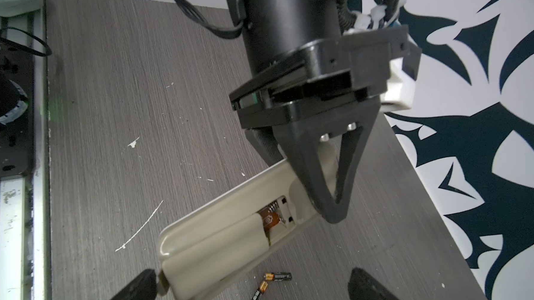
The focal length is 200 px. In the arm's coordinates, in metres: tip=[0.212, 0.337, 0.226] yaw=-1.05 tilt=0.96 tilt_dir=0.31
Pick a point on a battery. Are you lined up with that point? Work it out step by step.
Battery: pixel (262, 287)
Spot straight below the gripper: (239, 277)
Offset right in the image ≈ 0.081 m
Offset up in the image ≈ -0.016 m
Image right, in the arm's axes = (cos(yaw), sin(yaw)) = (cos(-1.05), sin(-1.05)) = (0.498, -0.867)
Image up, in the arm's axes = (-sin(yaw), cos(yaw)) = (0.867, 0.498)
Move = offset right * image right + offset up * image up = 0.081 * (0.498, -0.867) + (-0.016) * (0.867, 0.498) = (0.026, -0.078) m
New position = tip + move = (0.212, 0.337) + (0.026, -0.078) = (0.238, 0.259) m
Length of the move = sqrt(0.026^2 + (-0.078)^2) = 0.082 m
Lined up (within 0.02 m)? 0.082 >= 0.02, so no
